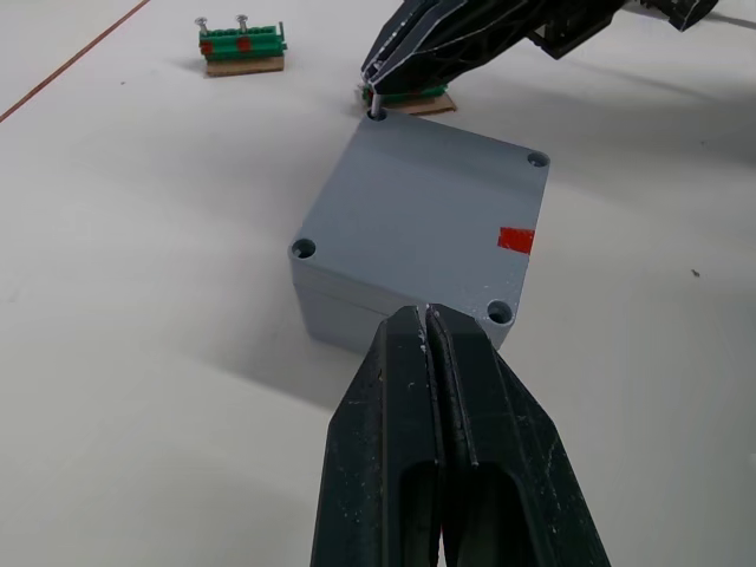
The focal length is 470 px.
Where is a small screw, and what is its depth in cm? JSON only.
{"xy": [377, 109], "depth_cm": 16.6}
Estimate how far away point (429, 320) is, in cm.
8.4
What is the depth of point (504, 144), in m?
0.17
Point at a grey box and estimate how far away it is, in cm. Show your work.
Pixel: (354, 318)
Edges: (307, 214), (525, 271)
Size in pixels = sqrt((525 - 307)**2 + (271 - 214)**2) = 225 px
Actual size ~ 6.9 cm
Distance from the camera = focal length * actual size / size in pixels = 470 * 6.9 / 225 = 14.4 cm
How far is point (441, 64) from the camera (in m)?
0.15
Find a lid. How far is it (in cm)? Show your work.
Pixel: (425, 196)
Edges: (322, 193), (528, 250)
Size in pixels = sqrt((528 - 322)**2 + (250 - 193)**2) = 214 px
Actual size ~ 6.7 cm
Distance from the camera = focal length * actual size / size in pixels = 470 * 6.7 / 214 = 14.7 cm
